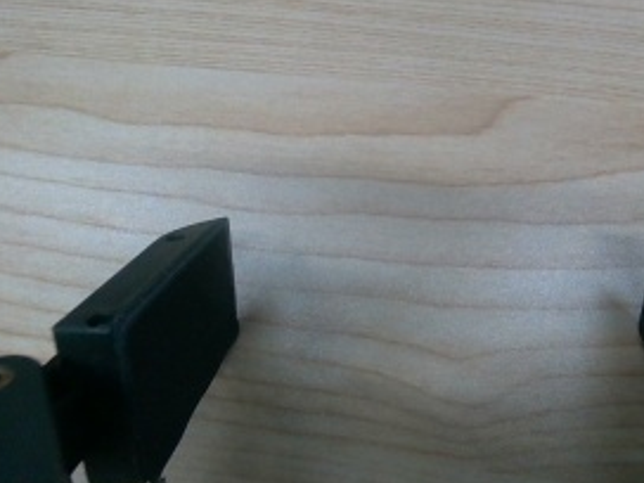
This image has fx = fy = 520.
In camera coordinates, the point at [133, 195] has a depth of 0.15 metres.
In camera coordinates, the point at [15, 39] has a depth of 0.18 metres.
In camera coordinates, the point at [140, 195] has a depth of 0.15 metres.
In camera coordinates, the point at [226, 74] has a depth of 0.16 metres.
